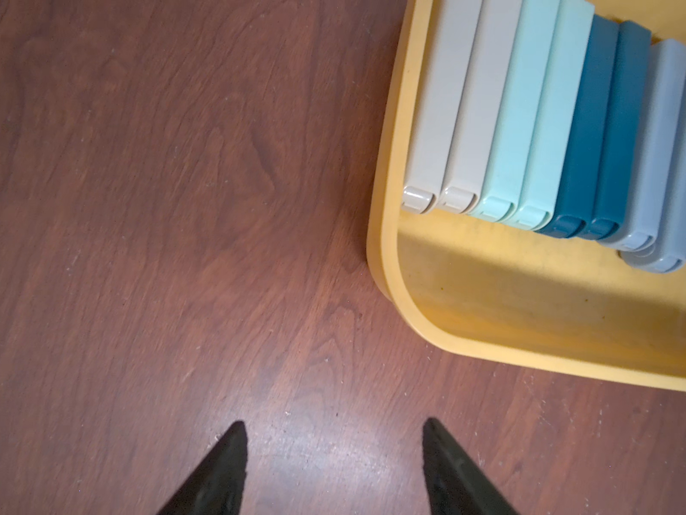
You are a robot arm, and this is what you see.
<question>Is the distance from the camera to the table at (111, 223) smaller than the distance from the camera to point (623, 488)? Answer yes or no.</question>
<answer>Yes</answer>
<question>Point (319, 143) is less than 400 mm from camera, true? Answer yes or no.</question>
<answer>Yes</answer>
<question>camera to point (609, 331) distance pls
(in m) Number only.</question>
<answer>0.253</answer>
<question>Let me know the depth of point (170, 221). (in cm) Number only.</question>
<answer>17.5</answer>
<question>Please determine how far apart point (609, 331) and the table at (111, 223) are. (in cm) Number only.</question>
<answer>38.7</answer>
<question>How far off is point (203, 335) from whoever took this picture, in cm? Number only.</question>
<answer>18.0</answer>
